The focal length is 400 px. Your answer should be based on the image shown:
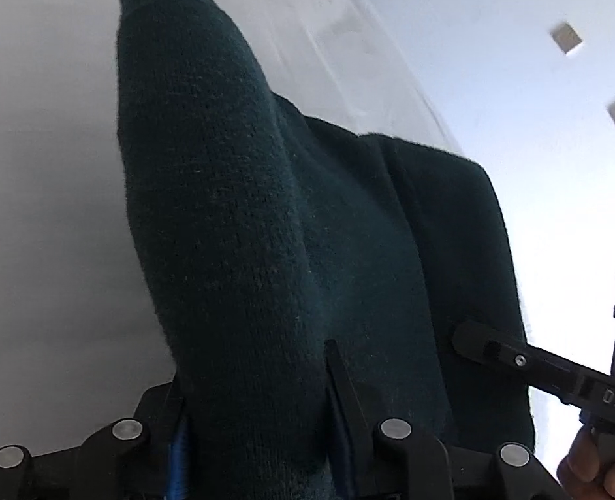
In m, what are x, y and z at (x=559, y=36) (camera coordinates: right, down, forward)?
(1.114, -0.898, 1.314)

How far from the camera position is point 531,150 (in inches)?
59.37

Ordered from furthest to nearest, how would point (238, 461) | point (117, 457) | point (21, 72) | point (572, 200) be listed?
point (572, 200) → point (21, 72) → point (238, 461) → point (117, 457)

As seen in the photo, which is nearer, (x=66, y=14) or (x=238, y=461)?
(x=238, y=461)

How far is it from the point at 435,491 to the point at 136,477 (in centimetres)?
5.9

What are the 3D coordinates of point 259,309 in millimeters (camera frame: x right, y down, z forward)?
(-11, 13, 90)

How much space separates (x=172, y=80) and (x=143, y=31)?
0.82 inches

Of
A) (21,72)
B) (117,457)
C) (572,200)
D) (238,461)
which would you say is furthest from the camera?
(572,200)

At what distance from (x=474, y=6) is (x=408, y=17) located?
380mm

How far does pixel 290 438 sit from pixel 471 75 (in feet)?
6.336

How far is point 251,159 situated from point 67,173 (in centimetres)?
12.0

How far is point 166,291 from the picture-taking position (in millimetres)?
89

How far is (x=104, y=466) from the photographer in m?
0.063

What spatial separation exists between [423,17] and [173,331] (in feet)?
7.031

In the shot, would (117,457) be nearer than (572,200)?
Yes

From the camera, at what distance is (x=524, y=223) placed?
1.567m

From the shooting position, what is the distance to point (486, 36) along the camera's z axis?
1552 millimetres

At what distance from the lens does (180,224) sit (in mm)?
88

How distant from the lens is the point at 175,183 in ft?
0.289

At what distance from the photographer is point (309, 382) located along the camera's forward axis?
95 mm

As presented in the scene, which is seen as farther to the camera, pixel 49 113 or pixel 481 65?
pixel 481 65

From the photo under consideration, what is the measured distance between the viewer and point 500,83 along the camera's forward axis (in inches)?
61.12

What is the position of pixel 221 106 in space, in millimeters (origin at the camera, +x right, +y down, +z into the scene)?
(-21, -36, 95)
